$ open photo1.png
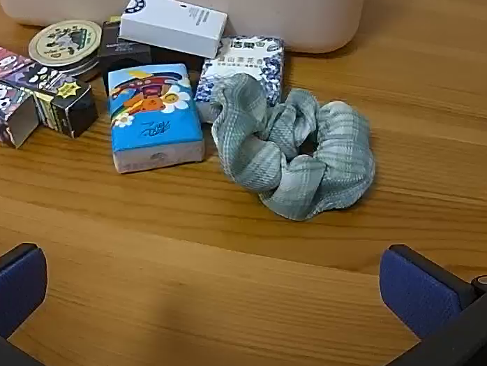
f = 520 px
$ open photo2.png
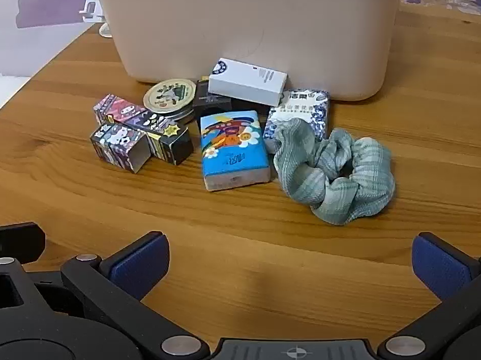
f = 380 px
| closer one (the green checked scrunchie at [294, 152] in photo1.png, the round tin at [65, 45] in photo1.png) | The green checked scrunchie |
